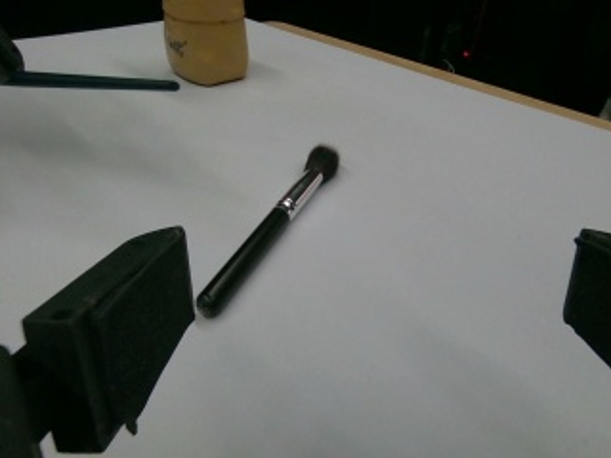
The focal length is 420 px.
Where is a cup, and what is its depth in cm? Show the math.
Location: (205, 37)
Edge pixels: (167, 42), (247, 42)
Size in pixels = 247 - 167 = 80 px
Physical size: about 7.4 cm
Depth = focal length * physical size / size in pixels = 420 * 7.4 / 80 = 38.9 cm
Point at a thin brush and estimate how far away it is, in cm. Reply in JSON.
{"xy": [94, 83], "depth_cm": 22.0}
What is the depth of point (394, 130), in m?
0.347
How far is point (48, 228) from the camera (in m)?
0.220
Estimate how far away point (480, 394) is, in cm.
16.0
